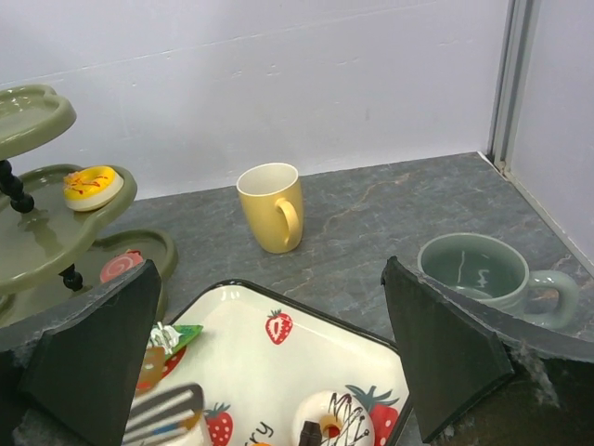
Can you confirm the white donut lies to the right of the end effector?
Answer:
Yes
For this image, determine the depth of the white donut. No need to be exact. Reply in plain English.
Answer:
Looking through the camera, the white donut is about 33 centimetres away.
